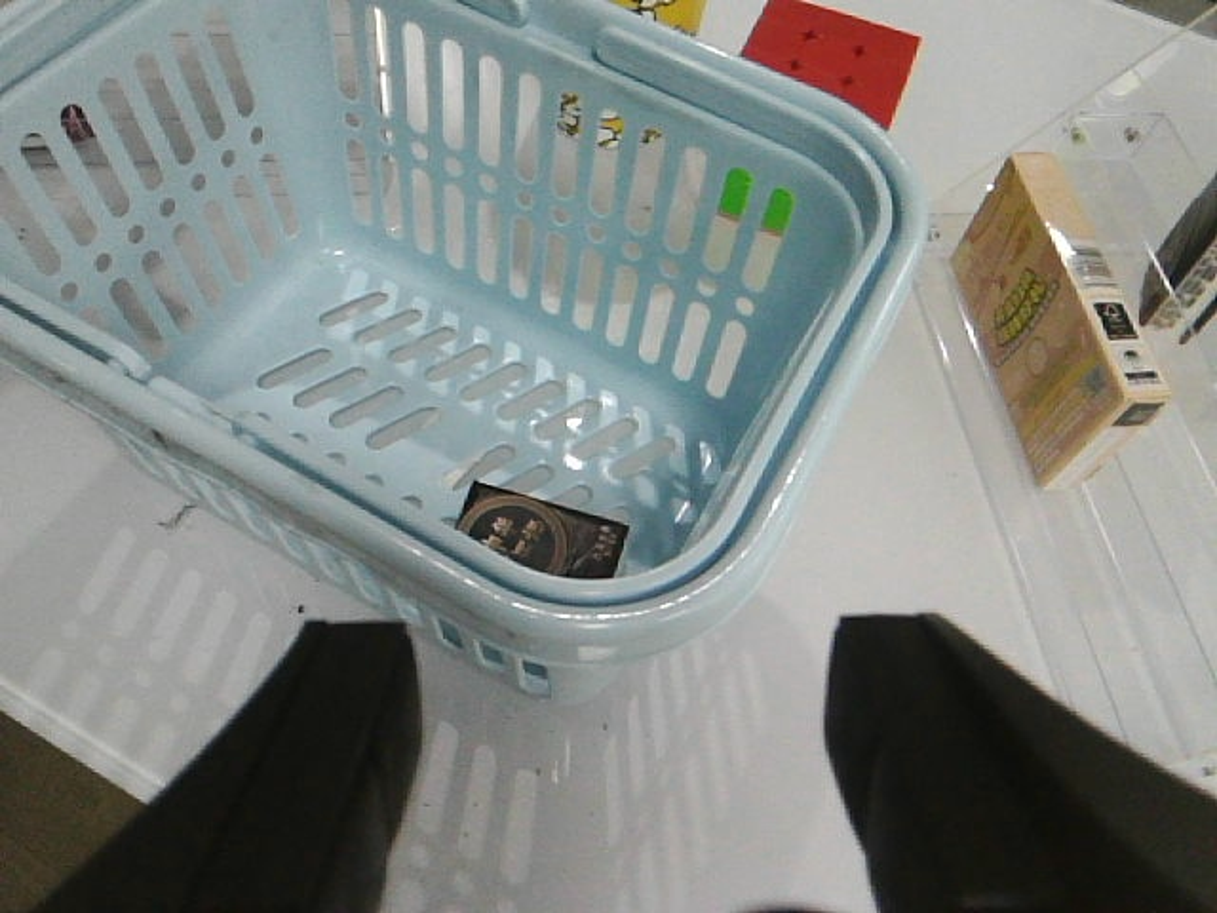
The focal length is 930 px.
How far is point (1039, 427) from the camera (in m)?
0.469
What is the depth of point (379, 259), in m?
0.509
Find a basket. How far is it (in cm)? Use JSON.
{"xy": [356, 257], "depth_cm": 51.2}
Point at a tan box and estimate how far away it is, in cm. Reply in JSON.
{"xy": [1079, 379], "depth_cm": 43.6}
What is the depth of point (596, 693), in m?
0.401
